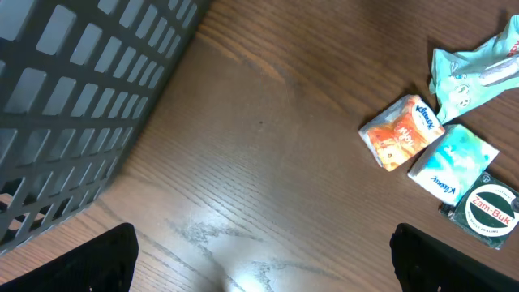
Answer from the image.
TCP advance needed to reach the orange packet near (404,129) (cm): 18.2
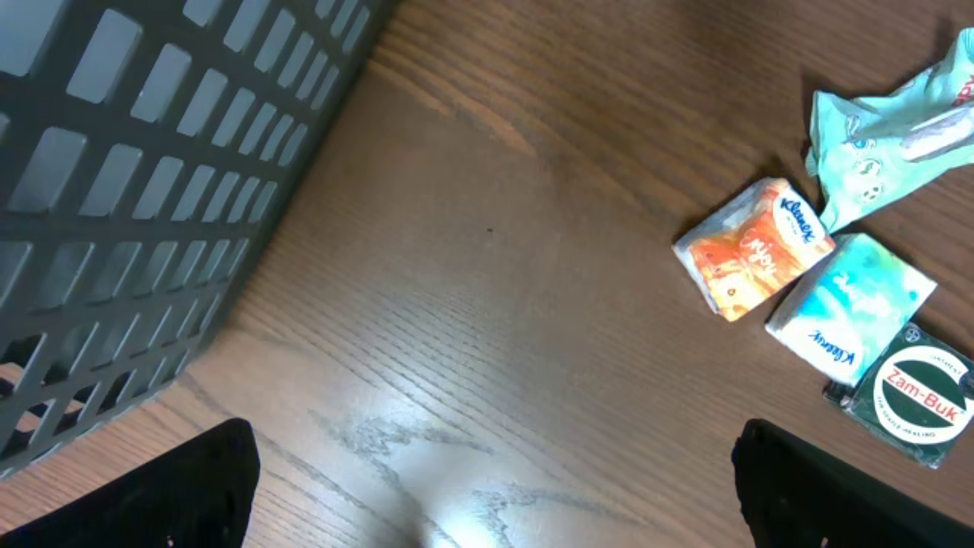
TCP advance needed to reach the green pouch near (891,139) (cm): 19.8
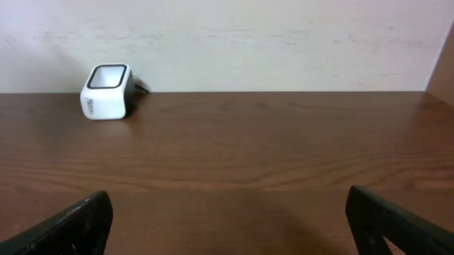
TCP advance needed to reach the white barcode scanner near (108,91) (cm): 37.4
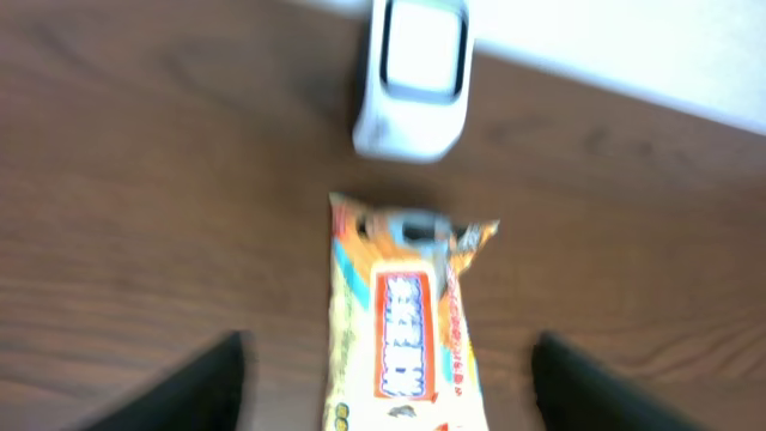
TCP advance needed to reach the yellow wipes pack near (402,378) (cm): 12.4
